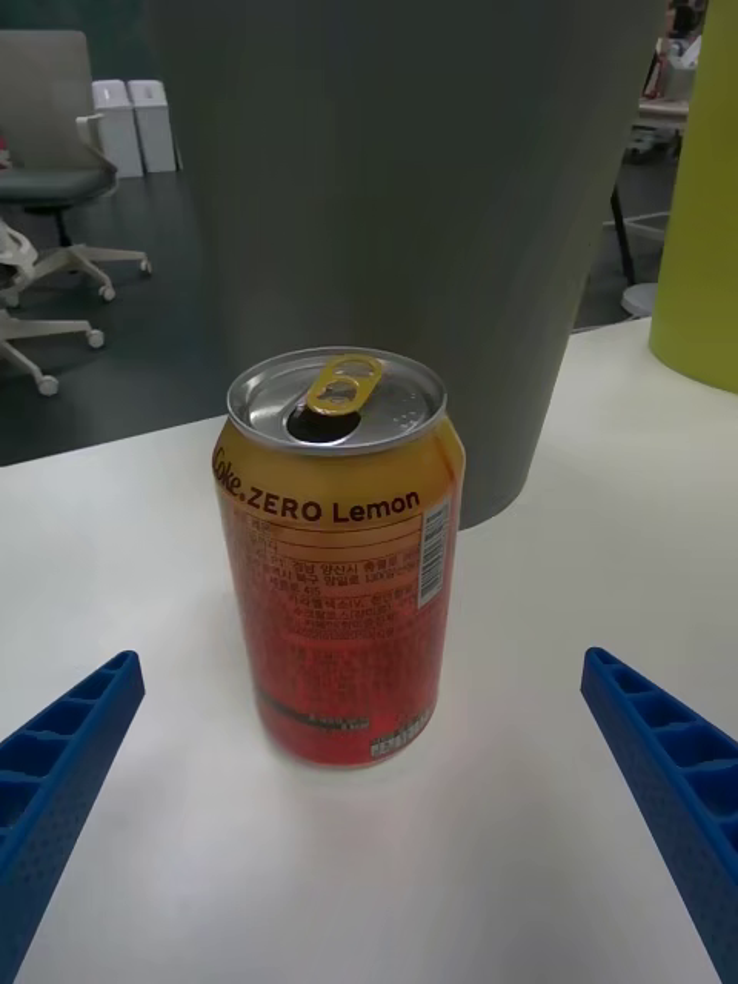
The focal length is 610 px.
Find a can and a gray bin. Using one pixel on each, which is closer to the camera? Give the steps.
Can: pixel (339, 508), depth ≈ 13.6 cm
Gray bin: pixel (465, 192), depth ≈ 19.7 cm
Compare the depths: 13.6 < 19.7
Answer: can
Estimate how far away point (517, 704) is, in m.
0.221
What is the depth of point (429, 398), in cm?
15.3
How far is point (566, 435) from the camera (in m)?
0.378
